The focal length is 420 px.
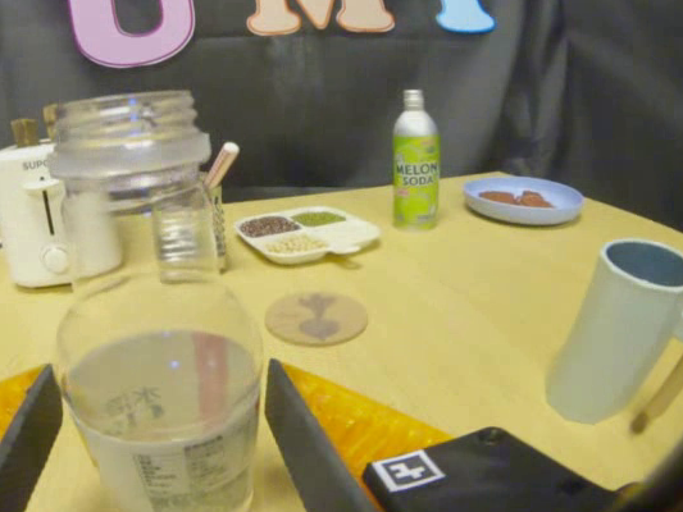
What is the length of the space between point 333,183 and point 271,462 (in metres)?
0.729

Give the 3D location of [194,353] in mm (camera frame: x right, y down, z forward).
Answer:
(-37, 31, 104)

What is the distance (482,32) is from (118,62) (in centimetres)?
84.4

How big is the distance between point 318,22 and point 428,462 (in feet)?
2.858

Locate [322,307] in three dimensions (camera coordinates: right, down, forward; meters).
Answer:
(-0.015, 0.051, 0.362)

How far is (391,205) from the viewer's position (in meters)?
0.667

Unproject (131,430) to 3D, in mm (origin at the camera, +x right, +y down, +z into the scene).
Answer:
(-51, 58, 96)

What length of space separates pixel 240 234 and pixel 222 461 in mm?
428

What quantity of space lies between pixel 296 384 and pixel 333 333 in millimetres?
188

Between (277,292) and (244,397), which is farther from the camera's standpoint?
(277,292)

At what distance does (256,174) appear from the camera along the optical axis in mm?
812

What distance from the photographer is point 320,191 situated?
34.18 inches

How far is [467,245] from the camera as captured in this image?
0.500 metres

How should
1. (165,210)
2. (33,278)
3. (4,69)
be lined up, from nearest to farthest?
(165,210) → (33,278) → (4,69)

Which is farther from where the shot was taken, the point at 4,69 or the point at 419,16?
the point at 419,16

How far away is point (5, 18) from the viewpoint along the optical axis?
502 mm

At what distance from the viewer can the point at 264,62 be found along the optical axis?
2.385ft

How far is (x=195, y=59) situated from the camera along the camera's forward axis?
0.681 meters

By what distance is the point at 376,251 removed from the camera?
48.1 centimetres

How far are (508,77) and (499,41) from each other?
0.102 meters

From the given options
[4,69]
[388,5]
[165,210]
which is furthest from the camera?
[388,5]

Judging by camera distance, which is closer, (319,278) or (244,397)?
(244,397)

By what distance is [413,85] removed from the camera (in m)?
0.847
